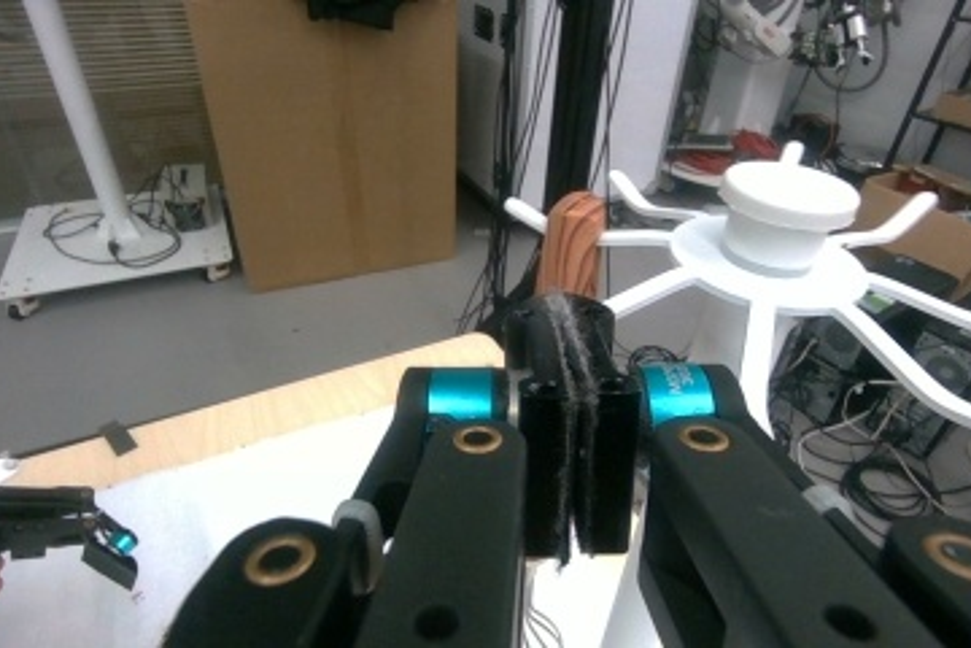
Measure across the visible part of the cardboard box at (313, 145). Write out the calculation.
Real size: about 70.9 cm
Endpoints: (217, 145), (454, 145)
Size in pixels = 454 - 217 = 237 px
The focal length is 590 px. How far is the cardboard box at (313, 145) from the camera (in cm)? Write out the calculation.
Distance from the camera = focal length * real size / size in pixels = 590 * 70.9 / 237 = 176.5 cm
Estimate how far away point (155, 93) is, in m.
2.107
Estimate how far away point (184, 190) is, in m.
2.090
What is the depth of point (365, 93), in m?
1.712
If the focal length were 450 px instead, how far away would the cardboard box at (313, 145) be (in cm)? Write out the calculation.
Distance from the camera = focal length * real size / size in pixels = 450 * 70.9 / 237 = 134.6 cm
